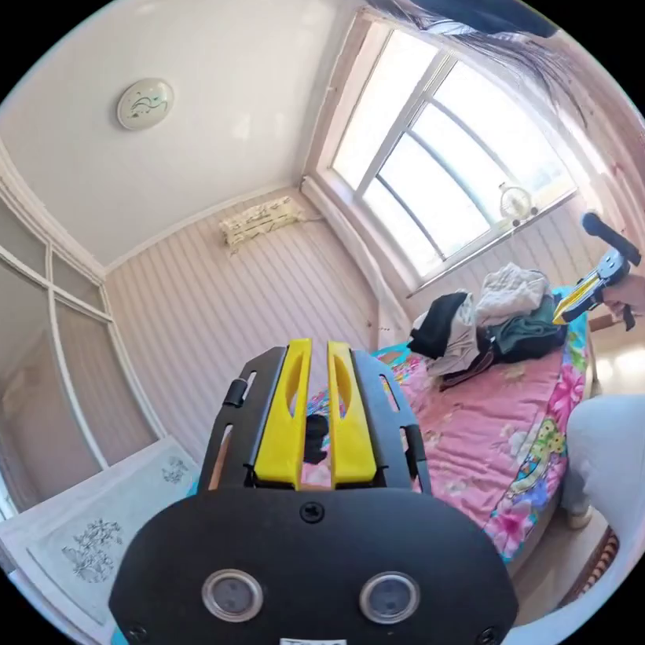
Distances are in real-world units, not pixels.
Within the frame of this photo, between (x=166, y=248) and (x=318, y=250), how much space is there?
1736mm

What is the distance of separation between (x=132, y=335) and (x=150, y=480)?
1410mm

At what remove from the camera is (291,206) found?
2264mm

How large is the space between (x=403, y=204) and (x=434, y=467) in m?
2.367

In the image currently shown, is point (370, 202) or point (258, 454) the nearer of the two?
point (258, 454)

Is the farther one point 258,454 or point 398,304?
point 398,304

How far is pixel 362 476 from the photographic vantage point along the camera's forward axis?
57mm

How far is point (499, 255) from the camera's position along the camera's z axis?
1402 millimetres

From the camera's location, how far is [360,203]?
247.8cm

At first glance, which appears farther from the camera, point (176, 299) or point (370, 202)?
point (370, 202)

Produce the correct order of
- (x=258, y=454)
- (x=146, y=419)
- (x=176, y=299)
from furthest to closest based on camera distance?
1. (x=176, y=299)
2. (x=146, y=419)
3. (x=258, y=454)

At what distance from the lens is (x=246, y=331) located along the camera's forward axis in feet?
6.800

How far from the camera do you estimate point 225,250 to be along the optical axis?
2195mm

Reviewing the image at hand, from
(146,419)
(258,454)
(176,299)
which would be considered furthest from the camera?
(176,299)

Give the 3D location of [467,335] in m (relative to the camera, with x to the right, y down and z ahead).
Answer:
(0.578, 0.041, 0.774)

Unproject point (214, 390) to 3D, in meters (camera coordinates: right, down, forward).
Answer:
(-1.001, 0.612, 1.843)

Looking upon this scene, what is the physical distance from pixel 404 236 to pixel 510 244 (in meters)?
1.178

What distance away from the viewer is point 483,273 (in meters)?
1.570

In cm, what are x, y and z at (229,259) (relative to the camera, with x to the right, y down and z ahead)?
(-97.6, -67.7, 218.4)

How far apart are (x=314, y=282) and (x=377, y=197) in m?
1.248

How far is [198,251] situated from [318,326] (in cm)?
153.4

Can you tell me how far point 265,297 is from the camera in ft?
7.273

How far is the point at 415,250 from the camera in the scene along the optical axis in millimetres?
2256
